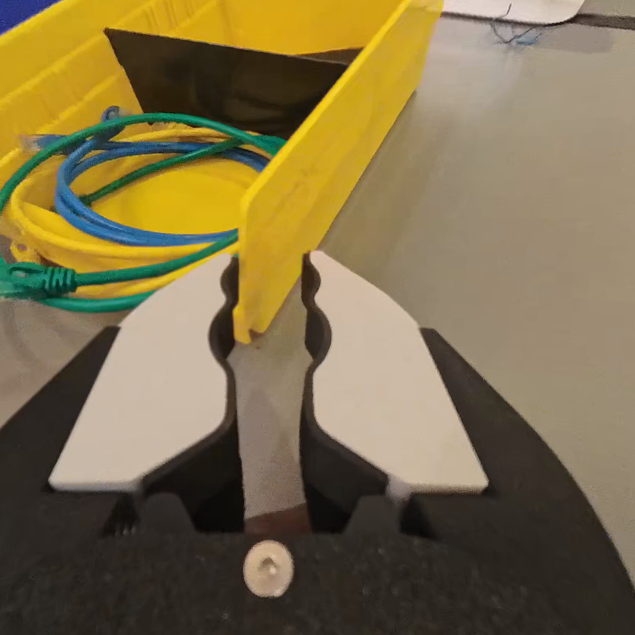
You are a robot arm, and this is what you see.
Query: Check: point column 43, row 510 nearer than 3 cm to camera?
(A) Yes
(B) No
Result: B
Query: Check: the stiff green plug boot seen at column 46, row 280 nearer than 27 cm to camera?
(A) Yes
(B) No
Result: A
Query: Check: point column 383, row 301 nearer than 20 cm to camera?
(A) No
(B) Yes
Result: B
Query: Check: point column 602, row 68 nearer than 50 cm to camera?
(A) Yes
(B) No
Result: A
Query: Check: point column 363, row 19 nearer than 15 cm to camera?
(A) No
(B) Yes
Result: A
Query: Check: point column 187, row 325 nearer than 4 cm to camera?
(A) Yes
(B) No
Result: B
